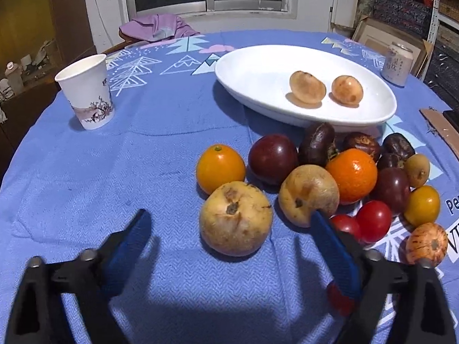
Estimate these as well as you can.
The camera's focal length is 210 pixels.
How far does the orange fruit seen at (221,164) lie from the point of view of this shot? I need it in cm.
14.4

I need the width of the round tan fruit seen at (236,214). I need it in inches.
1.7

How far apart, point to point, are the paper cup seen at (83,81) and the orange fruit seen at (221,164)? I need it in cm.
18.9

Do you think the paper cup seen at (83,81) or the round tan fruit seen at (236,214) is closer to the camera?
round tan fruit

